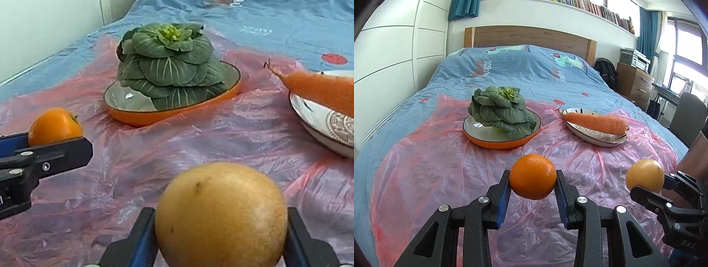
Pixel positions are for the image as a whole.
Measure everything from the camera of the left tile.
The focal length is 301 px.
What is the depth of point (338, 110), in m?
0.271
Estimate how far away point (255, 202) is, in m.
0.096
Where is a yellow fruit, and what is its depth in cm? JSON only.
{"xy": [221, 227], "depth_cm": 9.1}
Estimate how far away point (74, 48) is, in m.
0.654
